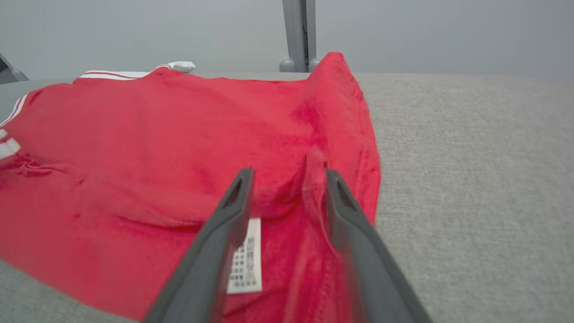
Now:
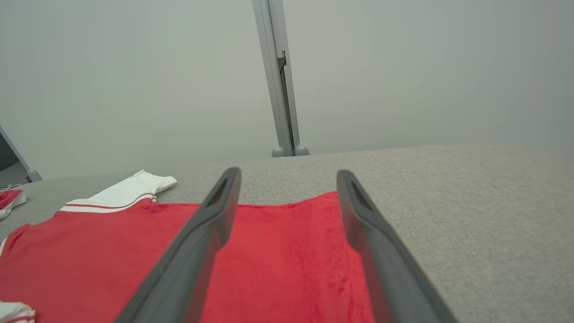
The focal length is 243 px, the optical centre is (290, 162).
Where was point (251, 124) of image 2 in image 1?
[253, 22]
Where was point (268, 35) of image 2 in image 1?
out of view
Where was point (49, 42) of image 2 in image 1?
out of view
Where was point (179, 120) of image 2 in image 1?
[162, 11]
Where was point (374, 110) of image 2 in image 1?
[425, 15]
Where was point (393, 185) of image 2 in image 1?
[449, 138]
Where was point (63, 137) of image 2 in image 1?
[34, 30]
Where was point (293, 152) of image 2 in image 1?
[306, 67]
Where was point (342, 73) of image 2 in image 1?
out of view
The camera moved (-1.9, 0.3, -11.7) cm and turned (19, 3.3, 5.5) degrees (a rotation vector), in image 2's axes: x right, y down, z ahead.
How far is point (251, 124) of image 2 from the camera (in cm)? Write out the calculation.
Match in image 1: (253, 22)
Lens distortion: small
Without the rotation = (253, 22) rotated by (-19, -3.3, -5.5) degrees = (235, 118)
Shift in x = 235 - 251 = -16 px
Pixels from centre = 235 - 290 = -55 px
Depth = (focal length · move right - pixels from centre · move ahead) / shift = (243 · (-1.9) - (-55) · (-11.7)) / (-16) = (-461.7 - 643.5) / (-16) = -1105.2 / (-16) = 69.1 cm
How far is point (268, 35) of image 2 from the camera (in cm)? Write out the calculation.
Match in image 1: out of view, so can't triangulate
Depth ≈ 57.7 cm
